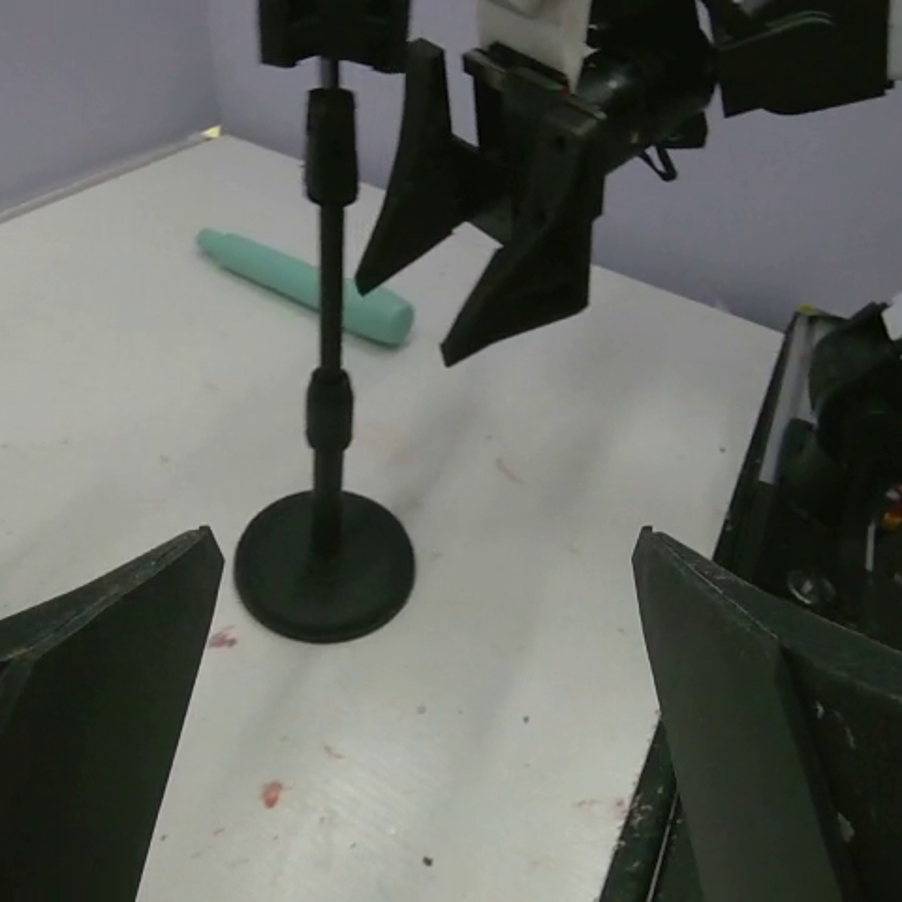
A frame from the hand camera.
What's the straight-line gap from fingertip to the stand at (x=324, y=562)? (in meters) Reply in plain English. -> Straight-line range from the fingertips to the stand at (x=324, y=562): 0.304 m.
